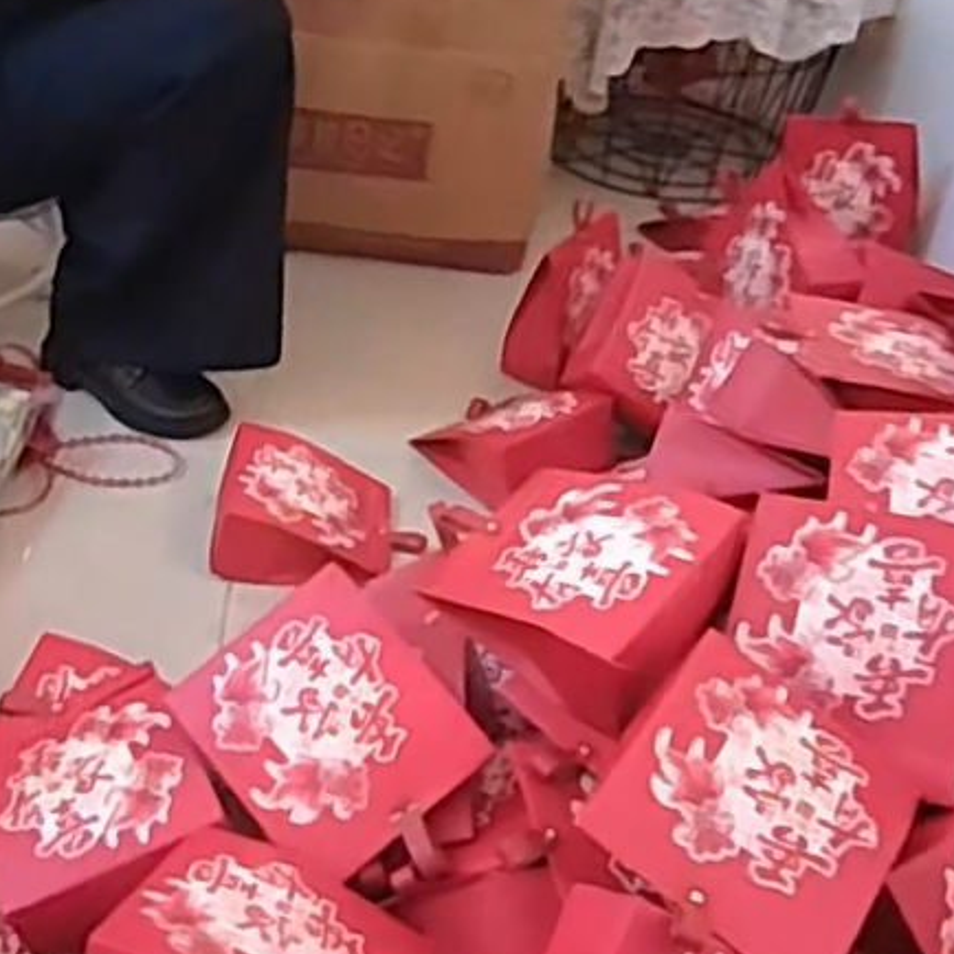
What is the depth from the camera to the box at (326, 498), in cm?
131.3
